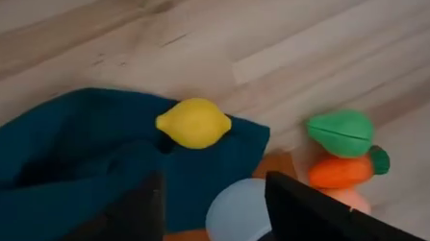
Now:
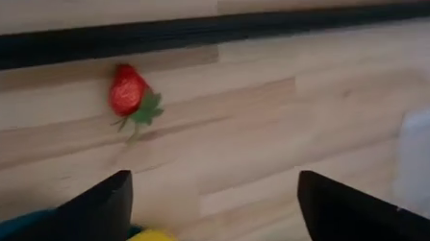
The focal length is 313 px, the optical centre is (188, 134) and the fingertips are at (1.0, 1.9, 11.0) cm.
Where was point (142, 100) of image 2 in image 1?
out of view
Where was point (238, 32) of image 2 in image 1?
out of view
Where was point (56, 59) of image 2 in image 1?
out of view
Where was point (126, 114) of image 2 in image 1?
out of view
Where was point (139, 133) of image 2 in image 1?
[154, 5]
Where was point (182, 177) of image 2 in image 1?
[207, 45]
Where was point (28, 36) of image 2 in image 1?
out of view
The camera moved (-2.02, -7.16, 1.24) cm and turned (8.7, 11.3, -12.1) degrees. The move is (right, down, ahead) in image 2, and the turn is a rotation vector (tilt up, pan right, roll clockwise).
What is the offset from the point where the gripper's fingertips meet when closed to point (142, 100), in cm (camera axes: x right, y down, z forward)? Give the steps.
In image 1: out of view, so can't triangulate
Depth ≈ 20.6 cm
Right of the camera = (x - centre x) × depth / focal length = (142 - 188) × 20.6 / 313 = -3.0 cm
Down from the camera = (y - centre y) × depth / focal length = (100 - 134) × 20.6 / 313 = -2.2 cm
From the fingertips = (right, down, depth) - fingertips = (-3.0, -2.2, 20.6) - (1.0, 1.9, 11.0) = (-4.0, -4.1, 9.6) cm
Would the fingertips close on that exact spot? no
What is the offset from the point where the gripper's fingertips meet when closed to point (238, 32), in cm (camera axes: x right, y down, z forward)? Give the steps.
In image 1: out of view, so can't triangulate
Depth ≈ 23.1 cm
Right of the camera = (x - centre x) × depth / focal length = (238 - 188) × 23.1 / 313 = 3.7 cm
Down from the camera = (y - centre y) × depth / focal length = (32 - 134) × 23.1 / 313 = -7.5 cm
From the fingertips = (right, down, depth) - fingertips = (3.7, -7.5, 23.1) - (1.0, 1.9, 11.0) = (2.7, -9.4, 12.1) cm
Would the fingertips close on that exact spot? no
